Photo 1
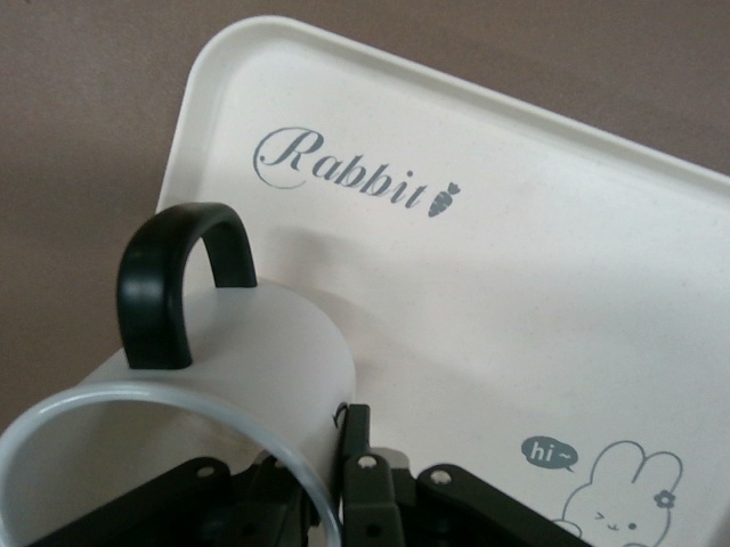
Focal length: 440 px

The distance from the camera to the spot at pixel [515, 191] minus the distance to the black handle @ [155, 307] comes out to 3.0 inches.
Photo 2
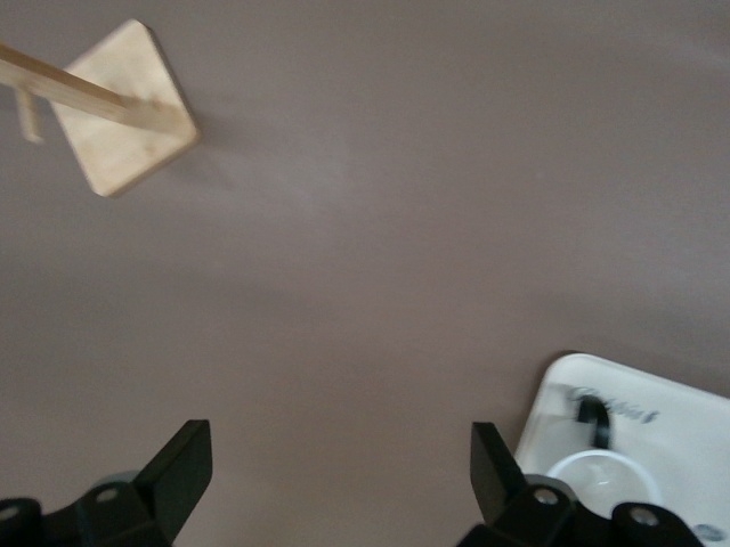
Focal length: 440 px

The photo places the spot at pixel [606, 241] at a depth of 17.6 inches.
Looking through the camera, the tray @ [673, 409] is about 17.4 inches away.
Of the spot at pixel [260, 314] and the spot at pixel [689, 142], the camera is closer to the spot at pixel [689, 142].
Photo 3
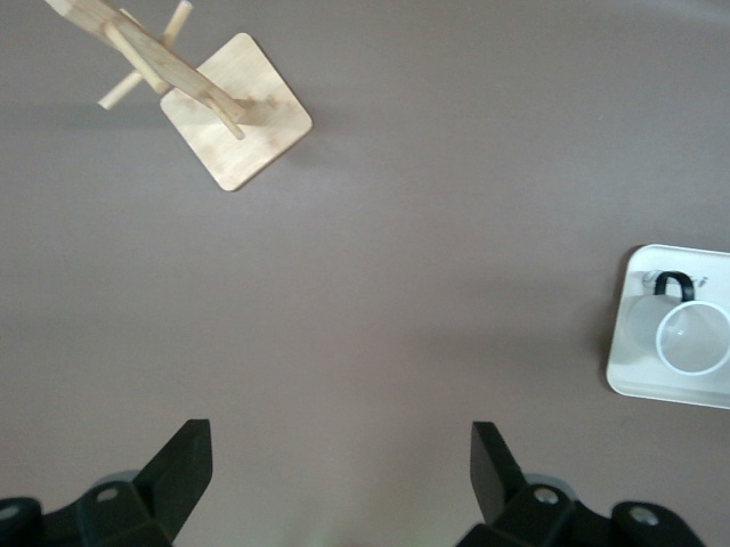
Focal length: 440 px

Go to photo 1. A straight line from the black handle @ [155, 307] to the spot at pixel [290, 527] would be 2.3 inches long.
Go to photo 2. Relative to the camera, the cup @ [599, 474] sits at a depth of 18.1 inches.
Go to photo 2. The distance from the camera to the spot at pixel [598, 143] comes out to 17.4 inches.
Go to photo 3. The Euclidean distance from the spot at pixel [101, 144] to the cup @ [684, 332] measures 35.0 inches.
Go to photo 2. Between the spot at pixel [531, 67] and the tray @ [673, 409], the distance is 14.7 inches.
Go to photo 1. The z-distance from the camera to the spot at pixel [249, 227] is 7.4 inches.
